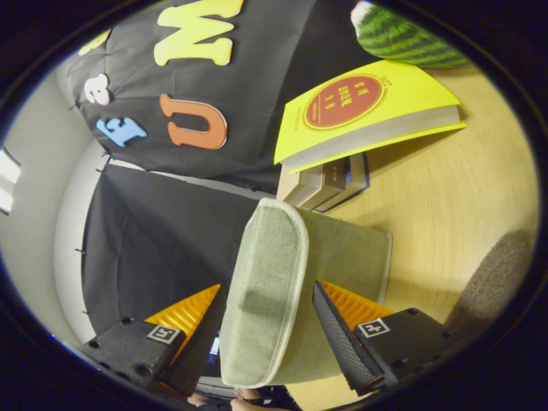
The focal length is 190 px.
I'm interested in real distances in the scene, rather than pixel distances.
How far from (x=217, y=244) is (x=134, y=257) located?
22.37 inches

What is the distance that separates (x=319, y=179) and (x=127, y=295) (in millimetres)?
1293

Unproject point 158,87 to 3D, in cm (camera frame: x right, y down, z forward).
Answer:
(-42.5, -52.5, 46.7)

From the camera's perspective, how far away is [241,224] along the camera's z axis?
963 millimetres

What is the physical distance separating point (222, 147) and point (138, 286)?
3.375ft

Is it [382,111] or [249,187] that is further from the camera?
[249,187]

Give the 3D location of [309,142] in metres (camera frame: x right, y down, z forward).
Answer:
(0.048, -0.098, 0.239)

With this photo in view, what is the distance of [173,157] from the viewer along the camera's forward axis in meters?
0.94

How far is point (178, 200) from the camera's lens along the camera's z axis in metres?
0.98

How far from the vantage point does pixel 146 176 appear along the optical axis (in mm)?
1018

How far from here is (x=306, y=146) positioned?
23.9 cm

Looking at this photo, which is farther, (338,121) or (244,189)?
(244,189)

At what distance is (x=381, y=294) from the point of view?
182 millimetres

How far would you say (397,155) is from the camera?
0.23 m

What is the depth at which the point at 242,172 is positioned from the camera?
92.6 centimetres

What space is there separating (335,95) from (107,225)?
1.44 m

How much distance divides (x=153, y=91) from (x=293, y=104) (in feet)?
1.99

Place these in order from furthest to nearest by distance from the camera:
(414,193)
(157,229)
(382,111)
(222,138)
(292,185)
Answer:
(157,229)
(222,138)
(292,185)
(414,193)
(382,111)

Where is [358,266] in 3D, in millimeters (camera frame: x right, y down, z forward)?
(91, 74, 176)

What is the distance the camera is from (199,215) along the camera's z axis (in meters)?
0.96

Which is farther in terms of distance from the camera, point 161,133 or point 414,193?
point 161,133

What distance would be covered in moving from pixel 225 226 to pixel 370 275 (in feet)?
2.81

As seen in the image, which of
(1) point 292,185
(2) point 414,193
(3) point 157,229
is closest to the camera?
(2) point 414,193
